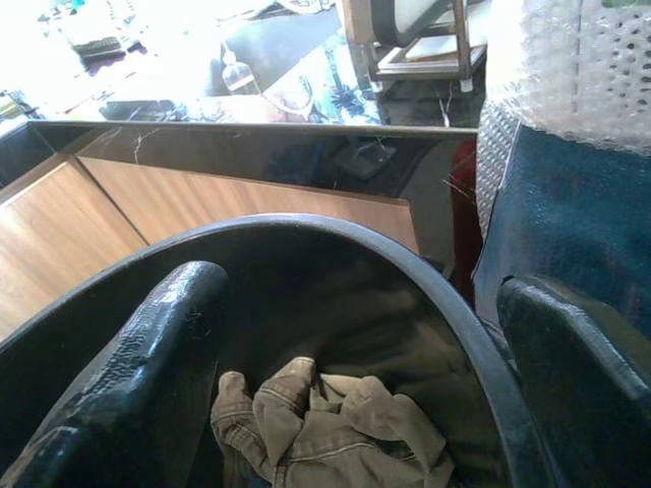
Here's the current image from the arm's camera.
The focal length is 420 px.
(1) What's the range from the camera to the crumpled khaki garment at pixel x=326, y=428?
a. 52.2 cm
b. 95.0 cm
c. 28.7 cm
Solution: c
(2) What's the range from the camera to the spot at x=134, y=214?
a. 230.2 cm
b. 105.9 cm
Solution: b
(3) What's the range from the camera to the spot at x=624, y=329?
a. 2.6 cm
b. 4.3 cm
c. 11.1 cm
d. 6.9 cm
Solution: d
(4) What's the range from the camera to the spot at x=288, y=373?
a. 62.2 cm
b. 31.9 cm
c. 121.5 cm
d. 237.2 cm
Solution: b
